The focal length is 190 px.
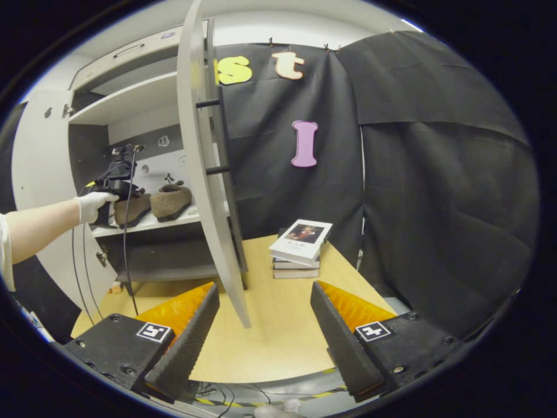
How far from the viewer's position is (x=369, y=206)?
104.9 cm

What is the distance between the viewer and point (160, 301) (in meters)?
0.465

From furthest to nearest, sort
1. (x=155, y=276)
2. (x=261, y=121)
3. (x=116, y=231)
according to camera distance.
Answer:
(x=261, y=121), (x=155, y=276), (x=116, y=231)

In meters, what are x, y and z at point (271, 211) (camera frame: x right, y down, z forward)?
(-0.039, 0.013, 1.020)

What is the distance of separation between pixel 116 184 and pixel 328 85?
46.38 inches

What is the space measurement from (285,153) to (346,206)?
0.514 meters

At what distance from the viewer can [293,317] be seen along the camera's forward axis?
0.438 meters

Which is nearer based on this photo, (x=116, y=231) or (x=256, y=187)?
(x=116, y=231)

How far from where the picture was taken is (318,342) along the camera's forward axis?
341 mm

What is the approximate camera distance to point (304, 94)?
855mm

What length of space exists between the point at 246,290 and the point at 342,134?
1002mm

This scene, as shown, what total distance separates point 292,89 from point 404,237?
3.588ft

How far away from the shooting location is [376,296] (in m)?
0.450

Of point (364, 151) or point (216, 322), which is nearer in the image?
point (216, 322)

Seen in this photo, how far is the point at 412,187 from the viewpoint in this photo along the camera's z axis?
2.335 ft

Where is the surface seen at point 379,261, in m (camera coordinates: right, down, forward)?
(0.658, 0.375, 1.019)

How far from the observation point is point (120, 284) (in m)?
0.480

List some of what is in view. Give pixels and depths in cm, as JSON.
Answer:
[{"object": "wooden table", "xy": [272, 336], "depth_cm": 37.3}, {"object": "held shoe", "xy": [132, 207], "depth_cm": 38.4}]
